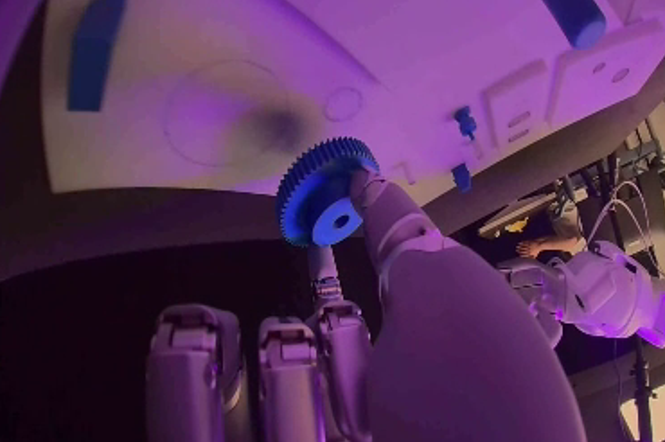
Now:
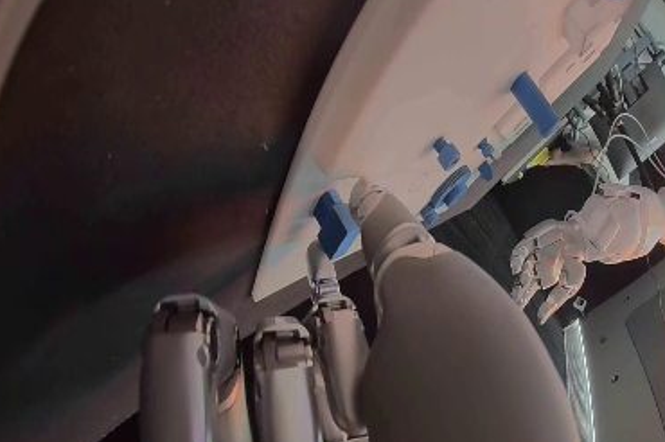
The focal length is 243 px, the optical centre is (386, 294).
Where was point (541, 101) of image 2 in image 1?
out of view
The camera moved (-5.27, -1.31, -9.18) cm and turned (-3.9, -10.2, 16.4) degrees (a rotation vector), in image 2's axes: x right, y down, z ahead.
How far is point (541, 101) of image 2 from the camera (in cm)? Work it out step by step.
Same point in image 1: out of view, so can't triangulate
Depth by eye ≈ 11.6 cm
